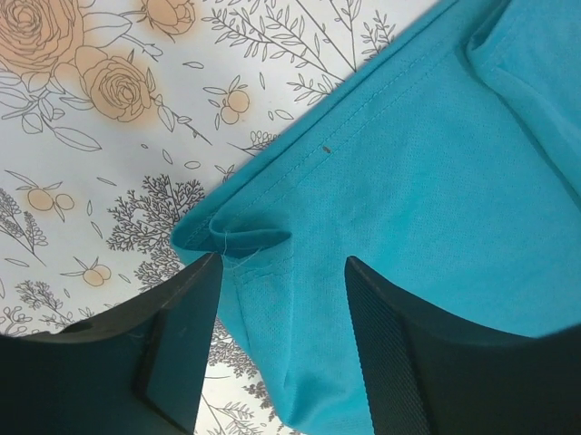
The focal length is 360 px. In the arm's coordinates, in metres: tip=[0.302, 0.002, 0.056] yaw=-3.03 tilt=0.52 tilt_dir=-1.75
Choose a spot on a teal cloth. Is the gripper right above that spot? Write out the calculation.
Teal cloth: at (408, 181)
Where the gripper would land: (269, 228)
Gap right in the picture ≈ 0.074 m
Gap up in the picture ≈ 0.022 m
Picture right, in the arm's axes = (cos(yaw), sin(yaw)) = (cos(-3.03), sin(-3.03)) = (-0.994, -0.111)
Picture up, in the arm's axes = (-sin(yaw), cos(yaw)) = (0.111, -0.994)
Move = gap right × picture right + gap up × picture up = 0.074 × (-0.994, -0.111) + 0.022 × (0.111, -0.994) = (-0.071, -0.030) m
Goal = tip + move = (0.302, 0.002) + (-0.071, -0.030) = (0.231, -0.028) m
Distance to move = √((-0.071)² + (-0.030)²) = 0.077 m
Lined up (within 0.02 m)? 0.077 ≥ 0.02, so no
